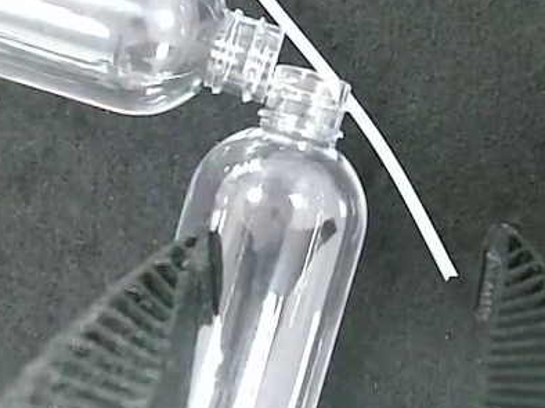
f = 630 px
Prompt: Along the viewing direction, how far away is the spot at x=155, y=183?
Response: 0.171 metres

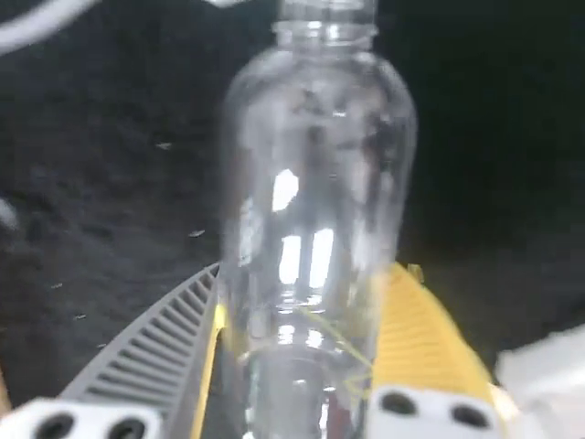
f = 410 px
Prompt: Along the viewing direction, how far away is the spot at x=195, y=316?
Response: 0.104 metres

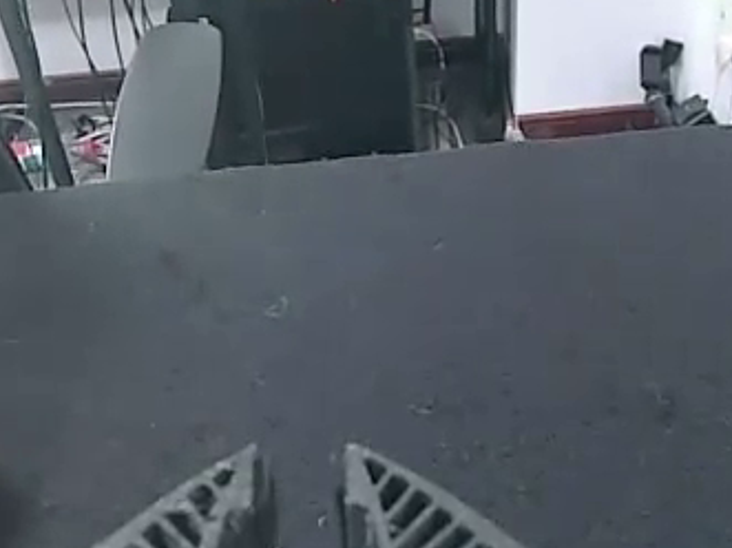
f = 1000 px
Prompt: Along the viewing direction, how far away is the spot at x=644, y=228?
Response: 0.376 metres

